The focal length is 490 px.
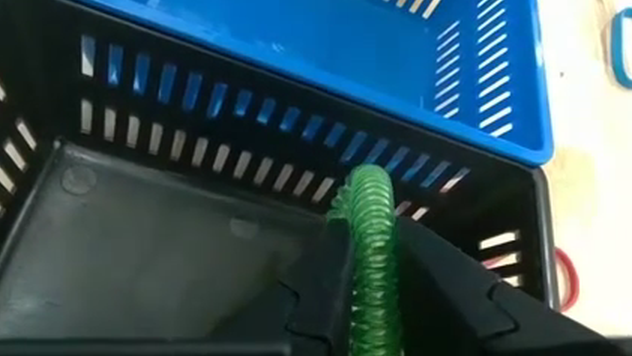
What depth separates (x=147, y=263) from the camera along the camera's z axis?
0.148 meters

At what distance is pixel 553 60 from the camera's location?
26.3 centimetres

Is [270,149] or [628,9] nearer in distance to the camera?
[270,149]

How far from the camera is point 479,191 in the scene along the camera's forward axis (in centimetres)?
15.5

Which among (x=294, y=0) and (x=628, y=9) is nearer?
(x=294, y=0)

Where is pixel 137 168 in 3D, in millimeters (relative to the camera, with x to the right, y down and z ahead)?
(-57, -3, 158)

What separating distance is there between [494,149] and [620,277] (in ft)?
0.411

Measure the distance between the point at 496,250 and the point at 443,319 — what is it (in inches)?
3.31

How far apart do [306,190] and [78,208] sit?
71mm

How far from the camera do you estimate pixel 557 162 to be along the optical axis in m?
0.230

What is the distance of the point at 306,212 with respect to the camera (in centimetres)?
17.4

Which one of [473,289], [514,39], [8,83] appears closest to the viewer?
[473,289]

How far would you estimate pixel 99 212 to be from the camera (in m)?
0.149

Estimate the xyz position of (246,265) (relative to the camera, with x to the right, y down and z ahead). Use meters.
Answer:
(-0.022, 0.028, 0.158)

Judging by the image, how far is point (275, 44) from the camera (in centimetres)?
20.0

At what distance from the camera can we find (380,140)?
0.141 m

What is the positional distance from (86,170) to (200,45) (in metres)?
0.061
